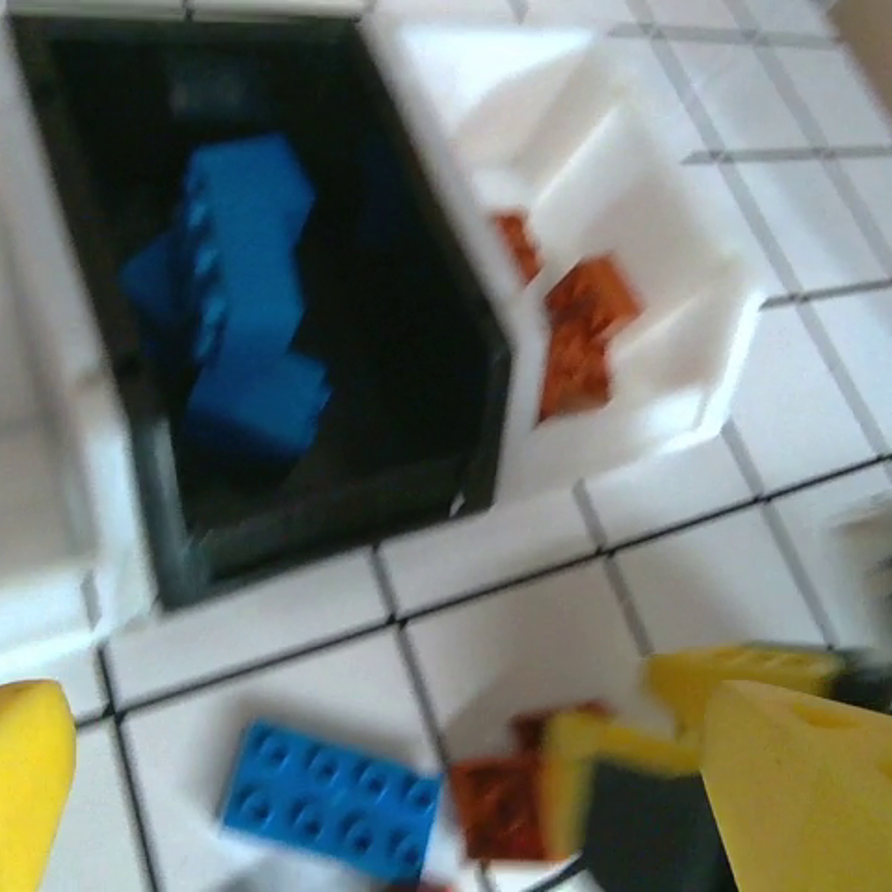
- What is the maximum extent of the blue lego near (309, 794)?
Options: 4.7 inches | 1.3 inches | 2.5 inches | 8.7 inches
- 2.5 inches
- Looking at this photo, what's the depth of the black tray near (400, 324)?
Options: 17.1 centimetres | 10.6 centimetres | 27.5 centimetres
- 27.5 centimetres
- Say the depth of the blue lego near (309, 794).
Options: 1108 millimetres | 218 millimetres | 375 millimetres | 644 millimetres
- 218 millimetres
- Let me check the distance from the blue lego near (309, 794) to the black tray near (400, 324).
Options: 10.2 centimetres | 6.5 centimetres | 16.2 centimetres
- 16.2 centimetres
